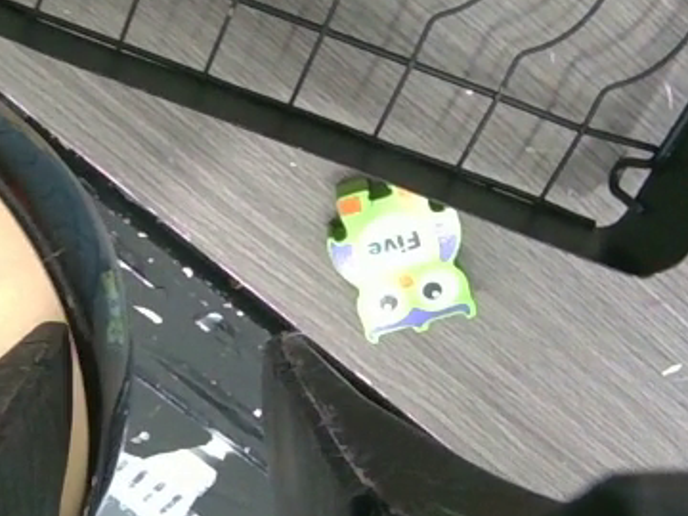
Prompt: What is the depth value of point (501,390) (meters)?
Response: 0.407 m.

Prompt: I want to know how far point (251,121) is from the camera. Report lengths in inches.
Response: 12.5 in.

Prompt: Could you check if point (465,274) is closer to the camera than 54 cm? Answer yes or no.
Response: Yes.

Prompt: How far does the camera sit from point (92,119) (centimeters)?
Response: 34.9 cm.

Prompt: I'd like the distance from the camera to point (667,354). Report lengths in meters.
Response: 0.402 m.

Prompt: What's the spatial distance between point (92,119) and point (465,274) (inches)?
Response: 7.0 in.

